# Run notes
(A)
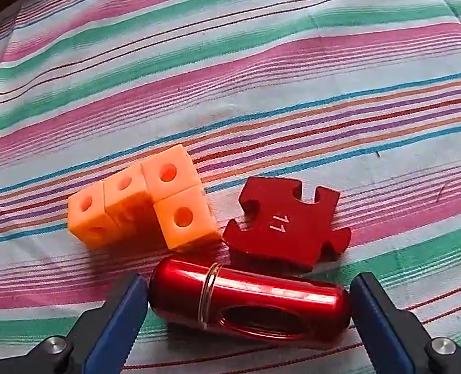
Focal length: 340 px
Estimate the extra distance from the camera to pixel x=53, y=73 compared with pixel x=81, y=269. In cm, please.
Approx. 4.9 cm.
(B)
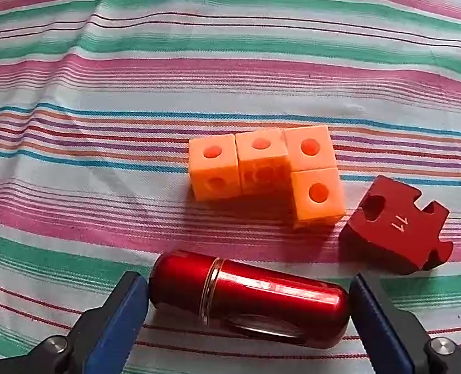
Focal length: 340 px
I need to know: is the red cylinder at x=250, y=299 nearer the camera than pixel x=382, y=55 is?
Yes.
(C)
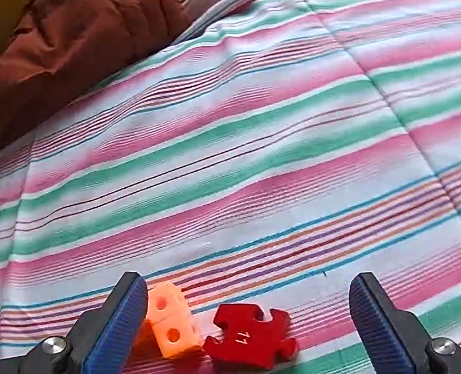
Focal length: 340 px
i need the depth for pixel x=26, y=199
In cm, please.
Approx. 28.1 cm.
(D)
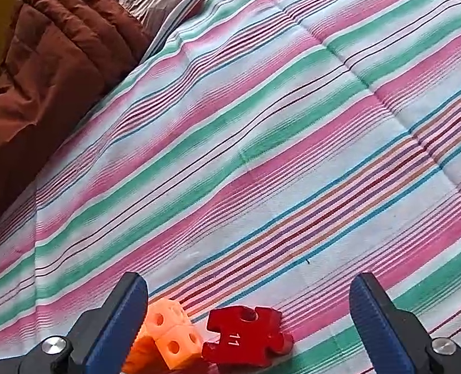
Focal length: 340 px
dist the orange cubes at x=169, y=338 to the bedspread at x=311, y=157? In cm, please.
Approx. 14.0 cm.
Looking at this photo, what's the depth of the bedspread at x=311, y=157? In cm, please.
Approx. 21.3 cm.
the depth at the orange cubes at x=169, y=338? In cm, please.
Approx. 18.1 cm.
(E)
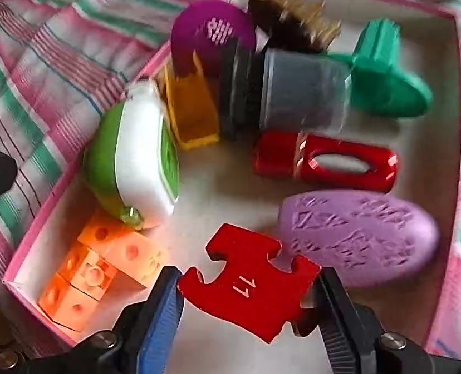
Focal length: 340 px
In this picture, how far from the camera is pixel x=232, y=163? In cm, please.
Approx. 19.3 cm.
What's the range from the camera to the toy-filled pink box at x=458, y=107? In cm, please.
Approx. 15.9 cm.
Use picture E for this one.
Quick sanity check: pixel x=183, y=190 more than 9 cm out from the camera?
Yes.
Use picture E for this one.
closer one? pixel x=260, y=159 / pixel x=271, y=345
Pixel x=271, y=345.
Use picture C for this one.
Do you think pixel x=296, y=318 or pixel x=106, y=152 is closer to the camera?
Pixel x=296, y=318.
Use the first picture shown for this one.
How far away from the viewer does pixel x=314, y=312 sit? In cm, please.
Approx. 10.5 cm.
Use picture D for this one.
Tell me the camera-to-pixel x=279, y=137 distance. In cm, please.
Approx. 23.0 cm.
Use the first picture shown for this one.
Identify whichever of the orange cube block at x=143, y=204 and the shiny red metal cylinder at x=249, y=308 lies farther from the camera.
The orange cube block.
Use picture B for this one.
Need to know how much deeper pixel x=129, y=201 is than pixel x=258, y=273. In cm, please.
Approx. 3.8 cm.
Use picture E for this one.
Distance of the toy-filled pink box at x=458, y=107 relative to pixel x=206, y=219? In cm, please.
Approx. 15.6 cm.
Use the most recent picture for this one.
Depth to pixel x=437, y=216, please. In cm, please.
Approx. 14.4 cm.
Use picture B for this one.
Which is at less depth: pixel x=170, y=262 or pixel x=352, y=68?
Pixel x=170, y=262.
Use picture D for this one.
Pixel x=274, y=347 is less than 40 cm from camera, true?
Yes.
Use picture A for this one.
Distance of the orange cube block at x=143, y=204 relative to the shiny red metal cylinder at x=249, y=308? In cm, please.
Approx. 6.1 cm.
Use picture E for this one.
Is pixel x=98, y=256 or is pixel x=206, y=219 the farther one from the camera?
Pixel x=206, y=219.
